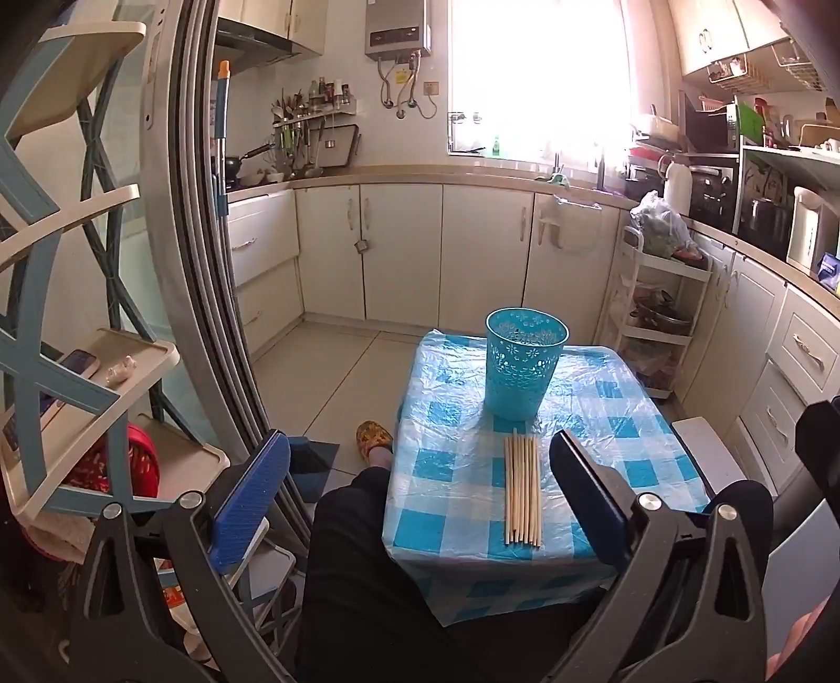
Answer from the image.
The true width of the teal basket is 108 mm.
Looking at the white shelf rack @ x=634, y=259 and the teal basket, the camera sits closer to the teal basket.
